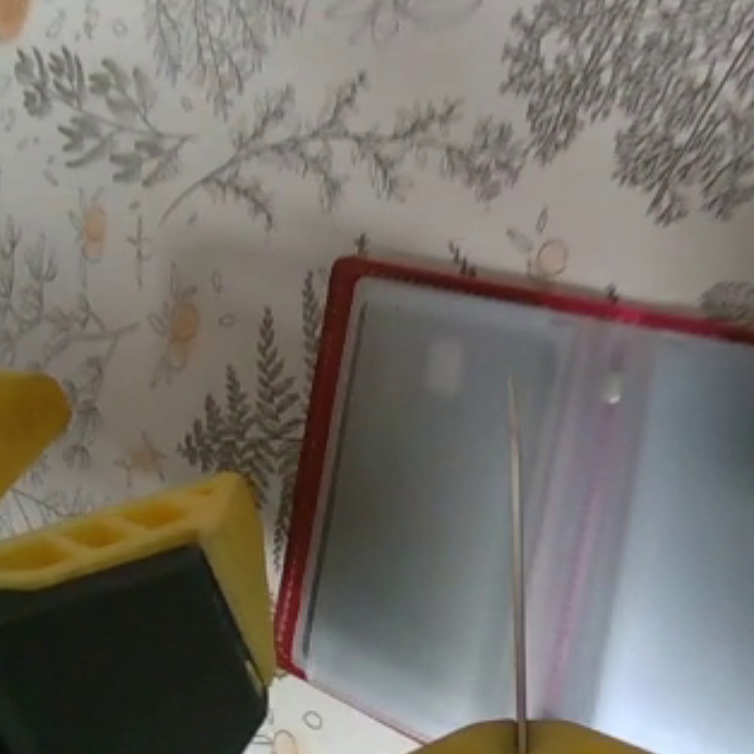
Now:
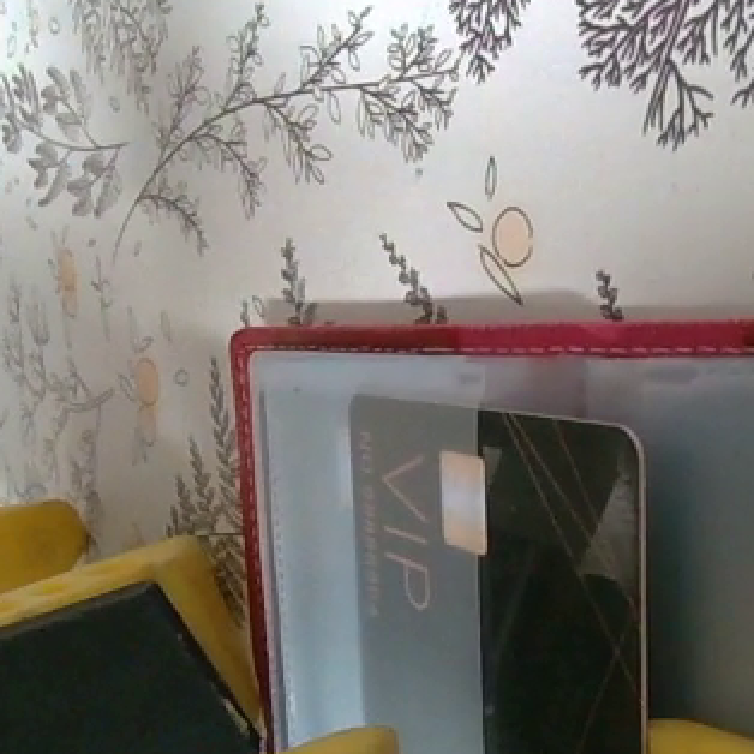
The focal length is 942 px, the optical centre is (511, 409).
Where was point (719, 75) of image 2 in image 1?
[694, 194]
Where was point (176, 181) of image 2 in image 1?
[250, 175]
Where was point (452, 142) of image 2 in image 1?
[515, 196]
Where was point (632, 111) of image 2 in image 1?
[641, 202]
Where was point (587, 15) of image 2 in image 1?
[620, 146]
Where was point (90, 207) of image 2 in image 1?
[137, 178]
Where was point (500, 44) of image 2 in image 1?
[559, 147]
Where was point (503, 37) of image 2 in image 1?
[562, 143]
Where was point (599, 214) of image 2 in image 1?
[612, 254]
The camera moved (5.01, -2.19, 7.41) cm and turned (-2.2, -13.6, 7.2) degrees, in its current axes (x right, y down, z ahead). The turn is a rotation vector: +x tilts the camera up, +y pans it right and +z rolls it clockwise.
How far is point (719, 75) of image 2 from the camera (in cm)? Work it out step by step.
In image 1: (694, 194)
Lens distortion: small
Without the rotation = (694, 194) rotated by (2.2, 13.6, -7.2) degrees = (910, 100)
Shift in x = 910 - 719 = 191 px
Pixels from centre = 910 - 511 = 399 px
Depth = (focal length * move right - pixels from centre * move ahead) / shift = (942 * 5.01 - 399 * 7.41) / 191 = (4719.42 - 2956.59) / 191 = 1762.83 / 191 = 9.2 cm
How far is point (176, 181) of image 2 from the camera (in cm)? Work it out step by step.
In image 1: (250, 175)
Lens distortion: small
Without the rotation = (250, 175) rotated by (2.2, 13.6, -7.2) degrees = (450, 166)
Shift in x = 450 - 176 = 274 px
Pixels from centre = 450 - 511 = -61 px
Depth = (focal length * move right - pixels from centre * move ahead) / shift = (942 * 5.01 - (-61) * 7.41) / 274 = (4719.42 - (-452.01)) / 274 = 5171.43 / 274 = 18.9 cm
